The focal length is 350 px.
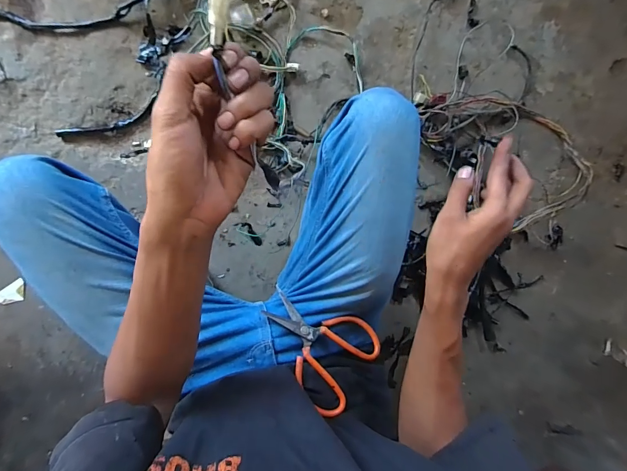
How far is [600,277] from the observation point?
894 millimetres

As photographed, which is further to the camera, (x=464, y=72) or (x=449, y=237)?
(x=464, y=72)

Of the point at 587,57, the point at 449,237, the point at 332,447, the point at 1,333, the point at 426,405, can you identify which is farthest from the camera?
the point at 587,57

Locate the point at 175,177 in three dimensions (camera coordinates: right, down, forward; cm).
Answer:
(-9.8, -4.1, 24.8)

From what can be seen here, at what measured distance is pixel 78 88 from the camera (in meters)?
0.731

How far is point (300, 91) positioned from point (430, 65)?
1.001 ft

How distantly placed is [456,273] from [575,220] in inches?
27.08

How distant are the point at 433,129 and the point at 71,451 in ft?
2.693

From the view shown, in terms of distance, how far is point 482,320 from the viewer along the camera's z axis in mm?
846

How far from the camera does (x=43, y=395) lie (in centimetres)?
72.7

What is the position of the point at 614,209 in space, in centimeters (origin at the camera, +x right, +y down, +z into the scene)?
(73.1, -6.3, 87.9)

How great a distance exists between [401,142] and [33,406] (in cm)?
88.4

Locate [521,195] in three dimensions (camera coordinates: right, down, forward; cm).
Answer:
(22.5, -4.4, 38.8)

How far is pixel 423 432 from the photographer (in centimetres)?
43.7

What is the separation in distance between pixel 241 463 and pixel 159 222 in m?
0.239

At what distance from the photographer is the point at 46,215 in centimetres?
38.6

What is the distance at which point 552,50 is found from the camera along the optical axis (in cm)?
84.0

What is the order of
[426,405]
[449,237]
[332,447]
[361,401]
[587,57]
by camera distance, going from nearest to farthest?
[332,447], [449,237], [426,405], [361,401], [587,57]

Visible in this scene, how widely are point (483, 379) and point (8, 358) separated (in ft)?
3.506

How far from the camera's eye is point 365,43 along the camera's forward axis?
2.595 feet

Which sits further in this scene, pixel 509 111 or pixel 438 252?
pixel 509 111

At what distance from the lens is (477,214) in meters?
0.372

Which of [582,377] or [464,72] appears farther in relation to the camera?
[582,377]
